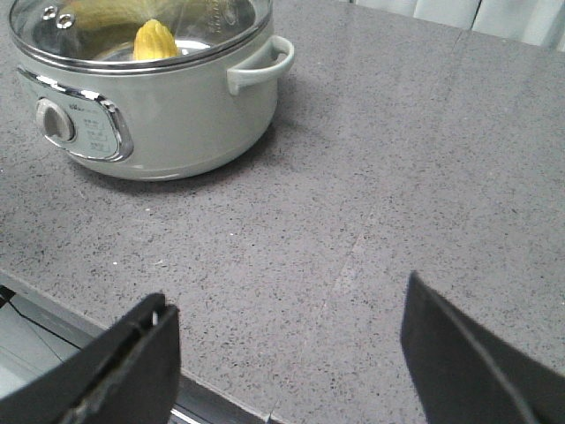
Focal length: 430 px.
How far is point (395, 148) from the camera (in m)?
0.48
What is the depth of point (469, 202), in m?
0.43
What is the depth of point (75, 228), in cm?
40.2
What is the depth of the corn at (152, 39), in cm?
44.1
